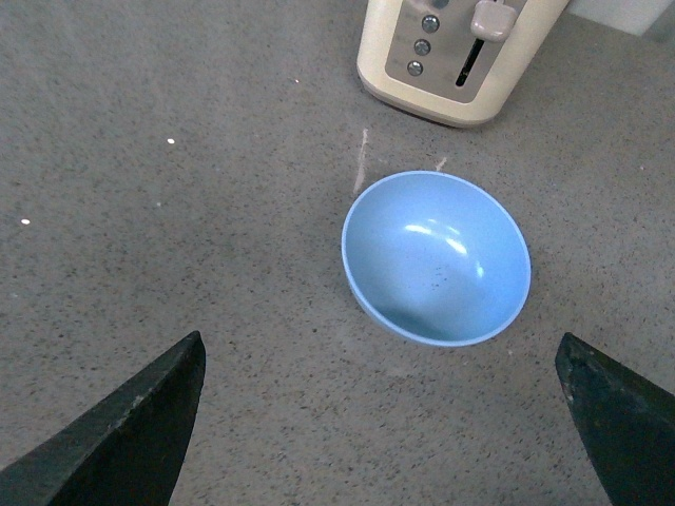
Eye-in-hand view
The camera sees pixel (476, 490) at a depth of 10.6 inches.
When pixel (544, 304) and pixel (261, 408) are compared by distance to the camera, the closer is pixel (261, 408).
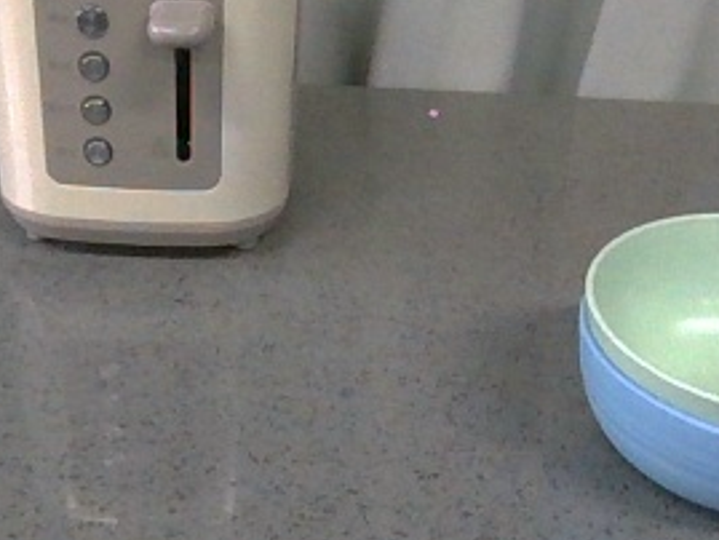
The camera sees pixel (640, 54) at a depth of 31.3 inches.
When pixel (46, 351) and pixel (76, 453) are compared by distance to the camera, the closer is pixel (76, 453).
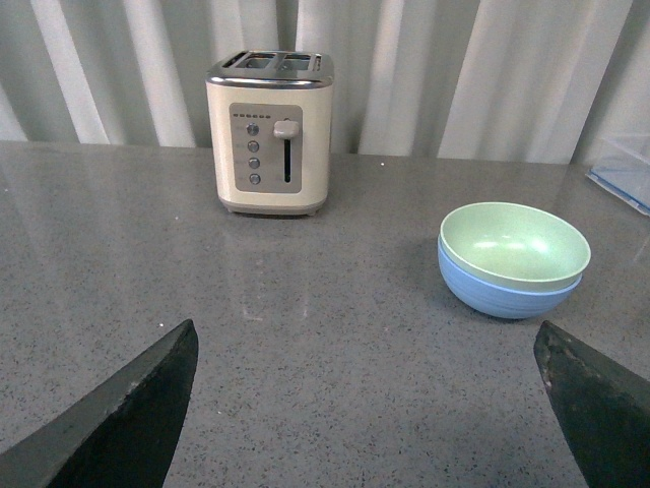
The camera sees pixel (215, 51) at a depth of 27.0 inches.
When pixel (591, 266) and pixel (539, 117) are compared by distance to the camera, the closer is pixel (591, 266).
